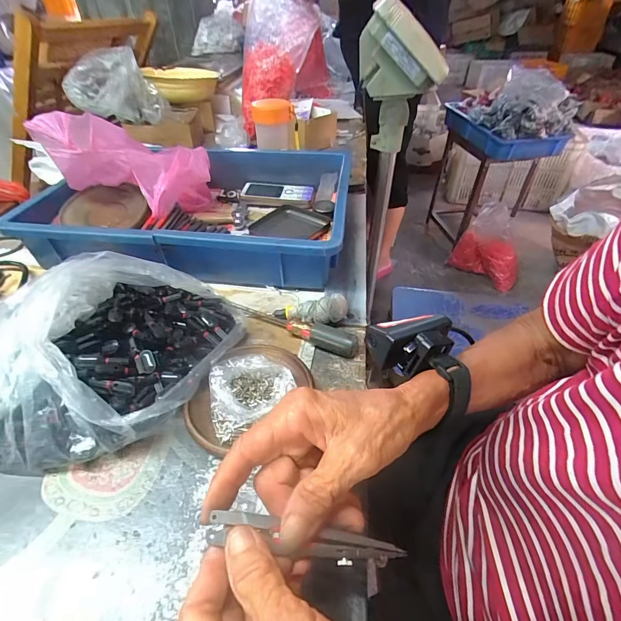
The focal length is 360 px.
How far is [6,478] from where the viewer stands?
0.288 metres

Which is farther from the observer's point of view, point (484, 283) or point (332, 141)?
point (484, 283)

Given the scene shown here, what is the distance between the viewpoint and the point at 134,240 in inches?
16.45

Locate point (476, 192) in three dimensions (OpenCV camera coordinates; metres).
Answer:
(0.647, -0.461, 1.396)

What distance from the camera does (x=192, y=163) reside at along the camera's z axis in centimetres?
48.7

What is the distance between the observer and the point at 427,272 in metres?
1.513

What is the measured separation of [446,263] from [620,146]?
49.10 inches

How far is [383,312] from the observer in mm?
1402

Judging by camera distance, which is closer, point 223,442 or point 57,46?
point 223,442

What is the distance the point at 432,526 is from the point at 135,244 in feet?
1.477

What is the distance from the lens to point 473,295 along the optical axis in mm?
1284

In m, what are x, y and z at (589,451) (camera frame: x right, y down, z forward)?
(0.162, 0.082, 0.208)

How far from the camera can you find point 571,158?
1626mm

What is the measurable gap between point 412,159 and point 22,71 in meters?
1.737

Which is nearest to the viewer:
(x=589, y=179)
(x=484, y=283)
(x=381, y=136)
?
(x=381, y=136)

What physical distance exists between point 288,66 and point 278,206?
425mm

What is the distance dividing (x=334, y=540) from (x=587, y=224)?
1.345m

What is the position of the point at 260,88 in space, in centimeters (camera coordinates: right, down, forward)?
(-11.1, -48.9, 78.9)

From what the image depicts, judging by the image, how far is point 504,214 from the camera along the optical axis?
1.417 m

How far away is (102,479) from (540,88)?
1525 mm

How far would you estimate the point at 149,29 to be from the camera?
3.255ft

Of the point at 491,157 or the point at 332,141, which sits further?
the point at 491,157

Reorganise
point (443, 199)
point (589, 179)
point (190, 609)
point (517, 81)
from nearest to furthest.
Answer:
point (190, 609) → point (517, 81) → point (589, 179) → point (443, 199)
